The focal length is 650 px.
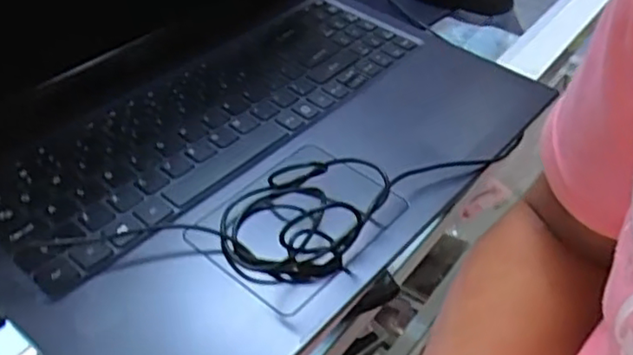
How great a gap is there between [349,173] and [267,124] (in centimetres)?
7.6

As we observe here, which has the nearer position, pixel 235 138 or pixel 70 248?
pixel 70 248

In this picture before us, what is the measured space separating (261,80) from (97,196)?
136 mm

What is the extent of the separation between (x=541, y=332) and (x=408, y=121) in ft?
0.504

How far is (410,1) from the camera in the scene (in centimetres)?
56.0

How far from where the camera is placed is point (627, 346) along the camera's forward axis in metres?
0.212

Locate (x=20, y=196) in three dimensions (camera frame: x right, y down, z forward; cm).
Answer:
(-16.0, 1.1, 34.9)

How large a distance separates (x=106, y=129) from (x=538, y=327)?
0.274m

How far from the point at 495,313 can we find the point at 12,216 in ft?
0.867

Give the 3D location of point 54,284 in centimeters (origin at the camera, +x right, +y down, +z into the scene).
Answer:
(-12.8, 5.2, 31.4)

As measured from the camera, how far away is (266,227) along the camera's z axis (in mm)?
360

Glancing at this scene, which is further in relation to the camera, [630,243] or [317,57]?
[317,57]

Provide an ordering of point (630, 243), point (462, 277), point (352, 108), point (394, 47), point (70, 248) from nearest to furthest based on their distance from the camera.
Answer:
point (630, 243) → point (70, 248) → point (462, 277) → point (352, 108) → point (394, 47)

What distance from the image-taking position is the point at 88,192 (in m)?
0.357

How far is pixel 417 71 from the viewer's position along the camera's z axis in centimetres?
46.8

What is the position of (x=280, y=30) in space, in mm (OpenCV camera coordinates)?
(-27, -111, 488)

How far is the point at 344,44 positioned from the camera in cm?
47.9

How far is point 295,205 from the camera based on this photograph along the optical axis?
36.4cm

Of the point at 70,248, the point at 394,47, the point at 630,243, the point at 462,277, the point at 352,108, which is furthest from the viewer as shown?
the point at 394,47

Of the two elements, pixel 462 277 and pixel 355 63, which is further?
pixel 355 63

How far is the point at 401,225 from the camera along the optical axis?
1.178 feet

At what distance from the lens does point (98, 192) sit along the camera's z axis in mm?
358

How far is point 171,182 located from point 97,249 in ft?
0.194
